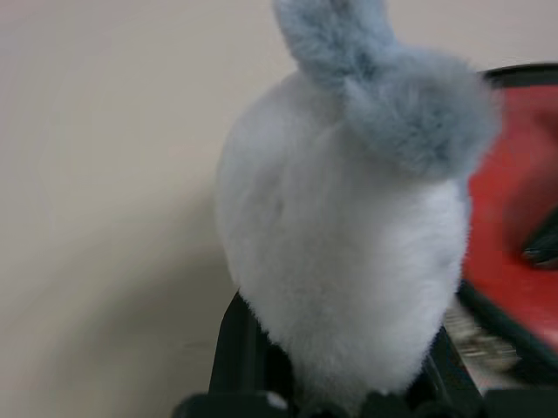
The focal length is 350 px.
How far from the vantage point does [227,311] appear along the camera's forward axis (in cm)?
7.4

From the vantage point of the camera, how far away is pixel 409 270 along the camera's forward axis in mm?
55

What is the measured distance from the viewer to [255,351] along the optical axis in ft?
0.208

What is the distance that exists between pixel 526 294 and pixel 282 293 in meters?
0.102

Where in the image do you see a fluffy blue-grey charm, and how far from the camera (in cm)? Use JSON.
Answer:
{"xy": [350, 227], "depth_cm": 5.5}

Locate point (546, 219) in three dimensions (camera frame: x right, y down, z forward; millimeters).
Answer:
(100, 3, 126)

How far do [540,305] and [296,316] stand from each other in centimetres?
10.2

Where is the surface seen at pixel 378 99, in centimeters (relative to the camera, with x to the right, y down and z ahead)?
(1.5, -1.7, 5.2)

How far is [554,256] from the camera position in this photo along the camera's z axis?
0.120 meters

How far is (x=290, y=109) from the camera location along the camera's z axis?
0.219ft

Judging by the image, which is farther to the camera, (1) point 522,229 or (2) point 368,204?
(1) point 522,229

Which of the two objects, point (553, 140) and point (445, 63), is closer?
point (445, 63)

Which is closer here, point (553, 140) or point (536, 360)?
point (536, 360)

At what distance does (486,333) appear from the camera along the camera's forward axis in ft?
0.375

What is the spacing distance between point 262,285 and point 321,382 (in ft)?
0.066

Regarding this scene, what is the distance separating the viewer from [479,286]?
11.9 centimetres

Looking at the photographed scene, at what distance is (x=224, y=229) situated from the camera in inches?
2.92
